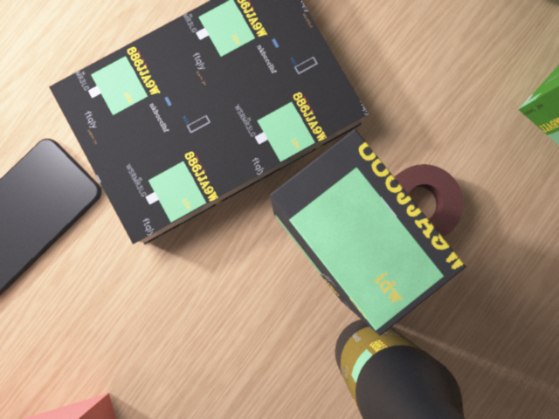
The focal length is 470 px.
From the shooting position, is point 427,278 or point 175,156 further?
point 175,156

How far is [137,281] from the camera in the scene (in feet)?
1.385

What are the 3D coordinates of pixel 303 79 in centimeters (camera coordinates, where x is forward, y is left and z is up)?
(40.1, -2.0, 11.0)

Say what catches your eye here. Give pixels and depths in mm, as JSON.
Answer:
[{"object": "box", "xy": [364, 233], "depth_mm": 258}]

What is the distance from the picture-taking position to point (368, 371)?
0.288 m

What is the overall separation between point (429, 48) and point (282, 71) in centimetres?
14.5

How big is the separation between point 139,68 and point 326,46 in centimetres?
16.1

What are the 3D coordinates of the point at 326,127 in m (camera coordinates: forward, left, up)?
(0.398, -0.039, 0.070)

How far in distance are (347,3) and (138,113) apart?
0.718 feet

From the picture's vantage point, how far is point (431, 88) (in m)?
0.435

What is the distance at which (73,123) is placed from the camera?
0.399m

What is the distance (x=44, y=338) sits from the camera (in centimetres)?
41.8

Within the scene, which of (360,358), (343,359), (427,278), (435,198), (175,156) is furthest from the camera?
(435,198)

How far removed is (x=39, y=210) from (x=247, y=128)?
200 mm

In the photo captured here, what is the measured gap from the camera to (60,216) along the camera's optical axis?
0.419m

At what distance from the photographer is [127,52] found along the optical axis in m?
0.404

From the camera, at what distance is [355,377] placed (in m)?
0.309

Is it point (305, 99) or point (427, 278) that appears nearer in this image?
point (427, 278)
